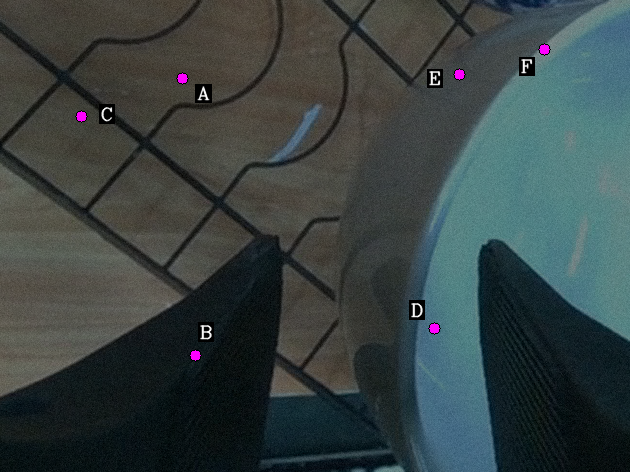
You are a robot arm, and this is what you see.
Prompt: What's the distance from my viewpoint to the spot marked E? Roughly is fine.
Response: Around 144 millimetres.

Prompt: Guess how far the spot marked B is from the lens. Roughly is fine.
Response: Around 95 millimetres.

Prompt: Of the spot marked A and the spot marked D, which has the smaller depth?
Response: The spot marked D.

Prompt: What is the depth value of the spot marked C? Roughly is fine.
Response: Around 305 millimetres.

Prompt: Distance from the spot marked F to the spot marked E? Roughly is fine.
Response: Around 21 millimetres.

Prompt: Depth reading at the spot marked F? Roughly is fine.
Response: Around 126 millimetres.

